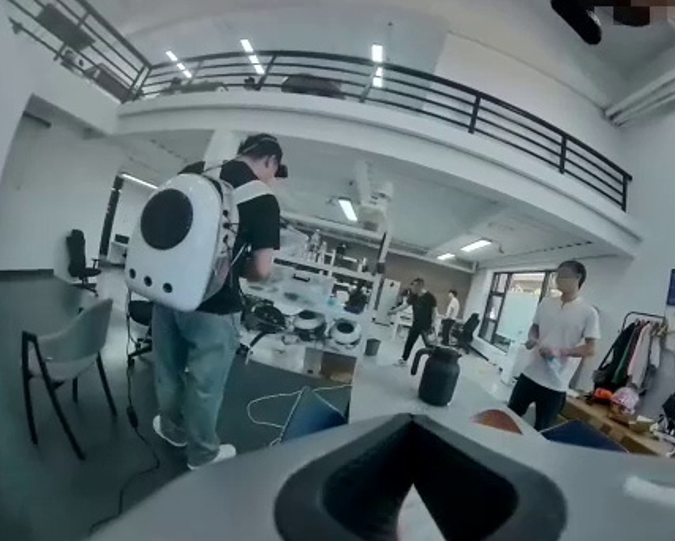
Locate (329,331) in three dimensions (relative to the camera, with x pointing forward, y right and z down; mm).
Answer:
(2445, -94, 620)

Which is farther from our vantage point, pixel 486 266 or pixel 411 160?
pixel 486 266

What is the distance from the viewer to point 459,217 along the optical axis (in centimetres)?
381.1

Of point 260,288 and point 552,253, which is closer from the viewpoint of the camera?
point 260,288

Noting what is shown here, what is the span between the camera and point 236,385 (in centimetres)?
194.6

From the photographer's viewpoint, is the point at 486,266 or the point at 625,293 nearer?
the point at 625,293

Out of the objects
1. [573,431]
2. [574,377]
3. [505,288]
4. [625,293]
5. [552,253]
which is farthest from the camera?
[505,288]

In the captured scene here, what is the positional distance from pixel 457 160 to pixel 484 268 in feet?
13.408

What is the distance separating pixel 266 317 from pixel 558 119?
442.2 centimetres

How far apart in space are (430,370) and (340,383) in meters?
1.900

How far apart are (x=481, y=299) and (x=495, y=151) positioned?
420.4 centimetres

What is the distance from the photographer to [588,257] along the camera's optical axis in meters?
2.430

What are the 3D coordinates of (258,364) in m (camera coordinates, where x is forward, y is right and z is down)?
(2.457, -0.863, 0.959)

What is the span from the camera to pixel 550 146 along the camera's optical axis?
6.747 feet

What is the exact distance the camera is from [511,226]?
3.212m

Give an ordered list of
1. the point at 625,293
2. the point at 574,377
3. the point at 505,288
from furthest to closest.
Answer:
the point at 505,288 → the point at 574,377 → the point at 625,293

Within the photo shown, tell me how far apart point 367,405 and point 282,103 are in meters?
2.792

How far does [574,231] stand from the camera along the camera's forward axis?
6.373 feet

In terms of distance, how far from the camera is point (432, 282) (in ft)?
18.616

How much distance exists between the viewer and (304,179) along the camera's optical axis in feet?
13.949

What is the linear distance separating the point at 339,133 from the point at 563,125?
297.0cm

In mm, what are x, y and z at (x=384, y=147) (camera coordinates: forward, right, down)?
(2213, 410, -1208)

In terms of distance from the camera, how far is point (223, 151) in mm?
2596
